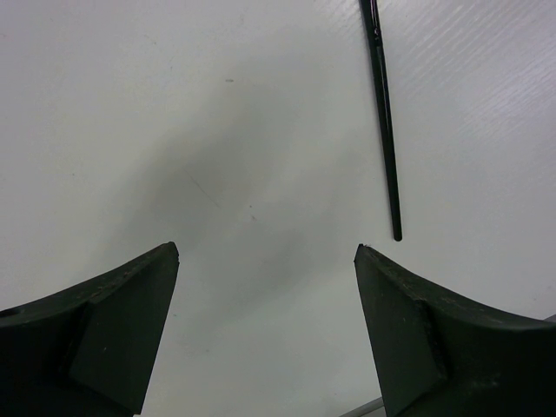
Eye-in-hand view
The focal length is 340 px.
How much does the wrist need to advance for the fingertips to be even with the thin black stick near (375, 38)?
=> 10.7 centimeters
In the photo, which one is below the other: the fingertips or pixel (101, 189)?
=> the fingertips
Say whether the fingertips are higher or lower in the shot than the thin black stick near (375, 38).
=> lower
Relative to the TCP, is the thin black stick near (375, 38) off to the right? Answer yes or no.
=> yes
